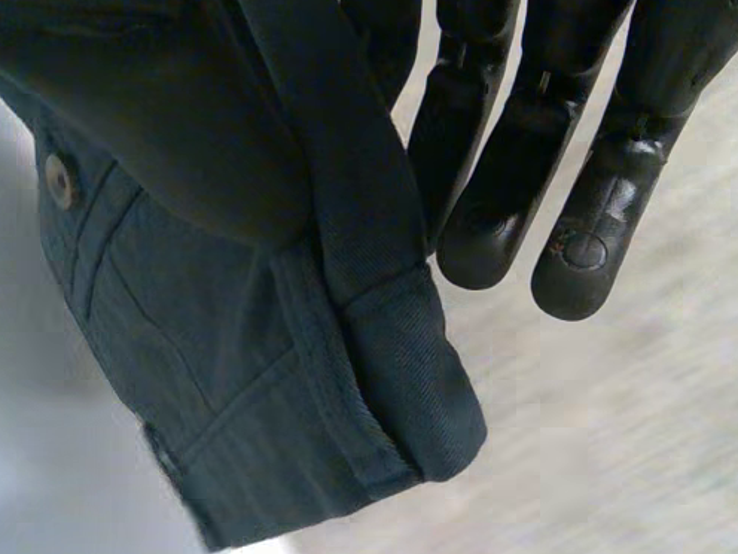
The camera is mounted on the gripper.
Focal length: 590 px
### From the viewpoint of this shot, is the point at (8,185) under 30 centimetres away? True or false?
False.

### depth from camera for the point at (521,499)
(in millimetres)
509 millimetres.

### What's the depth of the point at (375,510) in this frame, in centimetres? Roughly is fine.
54 centimetres.

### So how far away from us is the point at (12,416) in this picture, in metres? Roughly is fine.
0.35 metres.

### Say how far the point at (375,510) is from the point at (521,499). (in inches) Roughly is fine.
5 inches.

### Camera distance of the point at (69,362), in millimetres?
417 millimetres.

